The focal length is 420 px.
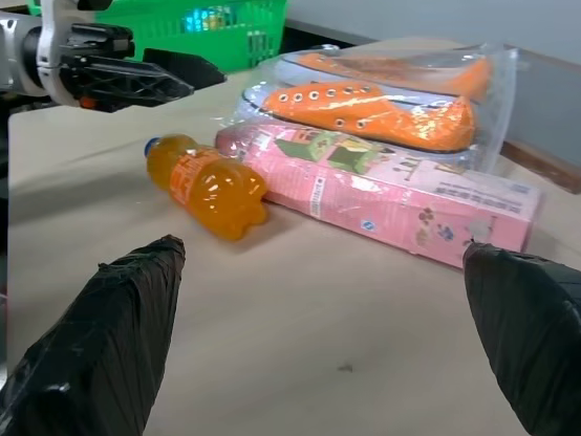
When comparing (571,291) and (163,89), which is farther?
(163,89)

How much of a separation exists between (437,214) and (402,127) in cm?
12.9

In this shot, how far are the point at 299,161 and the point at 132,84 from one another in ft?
0.467

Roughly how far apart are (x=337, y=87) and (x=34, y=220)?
32.2 cm

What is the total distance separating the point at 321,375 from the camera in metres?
0.234

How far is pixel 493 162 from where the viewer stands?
0.379 m

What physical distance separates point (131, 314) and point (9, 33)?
1.088ft

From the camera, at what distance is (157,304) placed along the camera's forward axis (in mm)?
82

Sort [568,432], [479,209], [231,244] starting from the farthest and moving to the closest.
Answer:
1. [231,244]
2. [479,209]
3. [568,432]

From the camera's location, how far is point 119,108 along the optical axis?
330mm

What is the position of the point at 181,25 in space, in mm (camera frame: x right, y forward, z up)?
(-166, 629, 296)

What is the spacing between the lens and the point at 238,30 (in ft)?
2.223

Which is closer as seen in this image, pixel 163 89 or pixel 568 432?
pixel 568 432

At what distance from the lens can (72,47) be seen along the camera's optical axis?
0.308 meters

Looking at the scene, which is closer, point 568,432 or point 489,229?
point 568,432

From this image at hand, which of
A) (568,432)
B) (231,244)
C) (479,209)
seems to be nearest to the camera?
(568,432)

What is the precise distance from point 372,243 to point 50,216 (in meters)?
0.294

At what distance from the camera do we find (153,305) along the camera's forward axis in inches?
3.14

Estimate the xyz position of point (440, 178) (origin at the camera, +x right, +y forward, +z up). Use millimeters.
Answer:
(109, 301, 28)

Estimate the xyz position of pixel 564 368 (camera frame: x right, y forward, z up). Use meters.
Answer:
(0.043, 0.065, -0.024)

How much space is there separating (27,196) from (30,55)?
0.521 ft

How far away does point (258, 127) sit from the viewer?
0.382 meters

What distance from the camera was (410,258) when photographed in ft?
1.020
